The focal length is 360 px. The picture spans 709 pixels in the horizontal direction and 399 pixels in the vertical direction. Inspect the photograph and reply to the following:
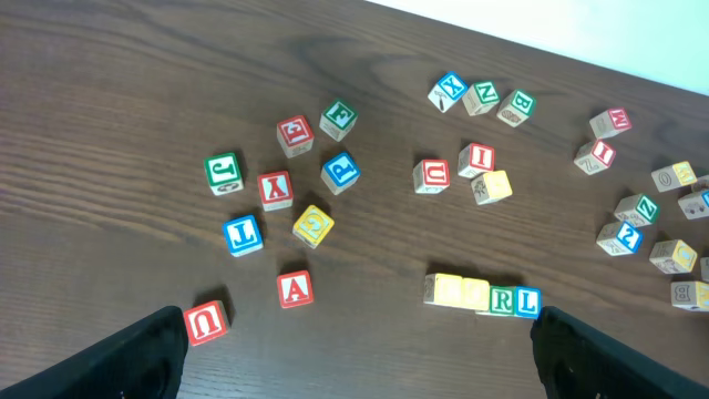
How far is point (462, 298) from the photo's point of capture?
0.366 m

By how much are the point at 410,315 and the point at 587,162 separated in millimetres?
307

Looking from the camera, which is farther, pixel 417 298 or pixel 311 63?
pixel 311 63

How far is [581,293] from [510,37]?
35.5 centimetres

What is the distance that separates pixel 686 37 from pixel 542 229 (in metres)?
0.322

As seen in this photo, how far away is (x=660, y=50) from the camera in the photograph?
0.494 m

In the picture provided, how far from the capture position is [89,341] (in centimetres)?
31.7

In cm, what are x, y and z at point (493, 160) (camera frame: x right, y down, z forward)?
(15.8, -4.6, 41.6)

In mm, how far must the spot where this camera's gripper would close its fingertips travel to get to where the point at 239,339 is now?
288

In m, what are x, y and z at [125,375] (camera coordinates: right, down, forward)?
(-0.048, 0.036, 0.073)

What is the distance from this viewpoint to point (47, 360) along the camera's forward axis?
0.307 meters

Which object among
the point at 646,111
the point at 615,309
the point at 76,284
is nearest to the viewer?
the point at 76,284

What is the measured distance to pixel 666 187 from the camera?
485mm

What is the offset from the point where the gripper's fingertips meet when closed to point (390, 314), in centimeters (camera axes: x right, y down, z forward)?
(3.6, 8.6, 28.2)

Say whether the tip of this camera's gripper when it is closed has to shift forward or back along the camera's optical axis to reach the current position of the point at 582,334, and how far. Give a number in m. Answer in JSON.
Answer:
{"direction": "back", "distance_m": 0.020}

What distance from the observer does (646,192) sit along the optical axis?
0.489 metres

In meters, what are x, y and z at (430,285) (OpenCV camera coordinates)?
(0.077, 0.089, 0.377)

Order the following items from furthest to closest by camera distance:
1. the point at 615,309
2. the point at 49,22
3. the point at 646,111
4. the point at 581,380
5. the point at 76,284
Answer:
1. the point at 646,111
2. the point at 615,309
3. the point at 49,22
4. the point at 76,284
5. the point at 581,380

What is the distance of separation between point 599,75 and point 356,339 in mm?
512

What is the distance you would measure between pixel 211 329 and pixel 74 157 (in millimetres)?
221

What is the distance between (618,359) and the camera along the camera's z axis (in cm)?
6.6

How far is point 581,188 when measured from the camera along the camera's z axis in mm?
468

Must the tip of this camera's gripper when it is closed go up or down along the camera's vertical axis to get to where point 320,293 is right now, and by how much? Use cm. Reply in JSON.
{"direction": "down", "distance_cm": 6.1}

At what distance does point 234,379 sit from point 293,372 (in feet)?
0.177

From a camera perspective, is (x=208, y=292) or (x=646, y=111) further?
(x=646, y=111)

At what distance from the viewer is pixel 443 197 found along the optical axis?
424mm

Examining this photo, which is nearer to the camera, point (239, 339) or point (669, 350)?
point (239, 339)
